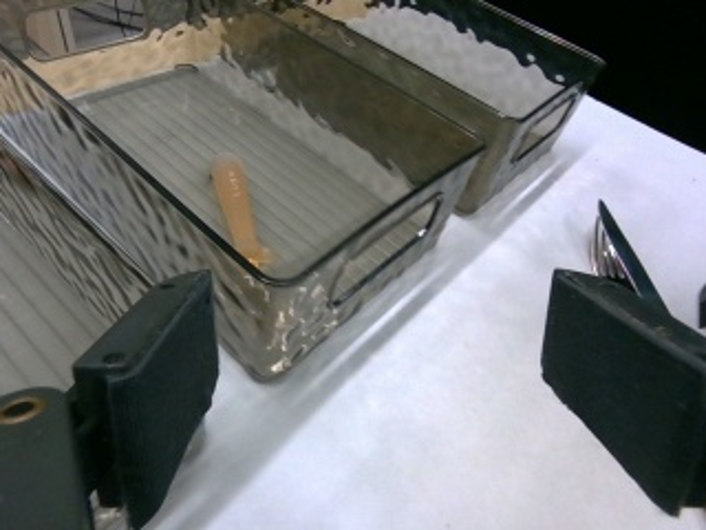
- For this photo, is pixel (60,235) or pixel (58,447) closer to the camera?
- pixel (58,447)
- If you measured from the camera, would pixel (373,113) or pixel (162,246) be closer?
- pixel (162,246)
- How far back from the lens is pixel (360,76)?
- about 284 millimetres
